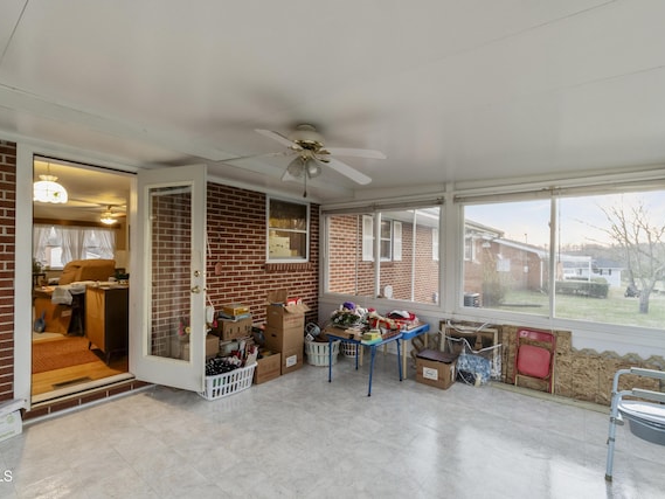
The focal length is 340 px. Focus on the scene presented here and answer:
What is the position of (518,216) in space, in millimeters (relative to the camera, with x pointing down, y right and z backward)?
(-383, 2176, -4030)

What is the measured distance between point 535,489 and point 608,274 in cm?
243

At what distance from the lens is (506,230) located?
13.5 feet

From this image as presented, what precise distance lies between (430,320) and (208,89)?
12.1 ft

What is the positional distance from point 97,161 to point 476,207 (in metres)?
4.13

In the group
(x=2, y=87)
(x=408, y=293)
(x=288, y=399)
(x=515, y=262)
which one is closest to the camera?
(x=2, y=87)

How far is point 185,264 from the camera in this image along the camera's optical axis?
10.8ft

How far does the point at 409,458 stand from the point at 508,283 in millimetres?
2528

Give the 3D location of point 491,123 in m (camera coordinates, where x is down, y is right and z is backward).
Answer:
(-0.90, 1.14, -2.46)

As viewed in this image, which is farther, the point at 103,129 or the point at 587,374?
the point at 587,374

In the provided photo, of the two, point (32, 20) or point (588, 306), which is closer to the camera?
point (32, 20)

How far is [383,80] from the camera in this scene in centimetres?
187

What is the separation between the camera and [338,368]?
4.27m

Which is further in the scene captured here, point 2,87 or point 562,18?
point 2,87

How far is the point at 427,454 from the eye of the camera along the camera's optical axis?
2446 millimetres

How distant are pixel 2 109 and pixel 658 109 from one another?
407cm

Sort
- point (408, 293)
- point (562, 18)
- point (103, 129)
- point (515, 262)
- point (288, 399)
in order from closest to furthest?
1. point (562, 18)
2. point (103, 129)
3. point (288, 399)
4. point (515, 262)
5. point (408, 293)

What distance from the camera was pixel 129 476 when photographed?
2099 mm

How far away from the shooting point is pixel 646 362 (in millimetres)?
3265

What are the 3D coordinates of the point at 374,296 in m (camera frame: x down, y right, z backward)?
(0.69, 0.62, -5.03)

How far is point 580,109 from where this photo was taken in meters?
2.20

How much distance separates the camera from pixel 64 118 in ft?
7.31

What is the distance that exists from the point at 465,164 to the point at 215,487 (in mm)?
3425
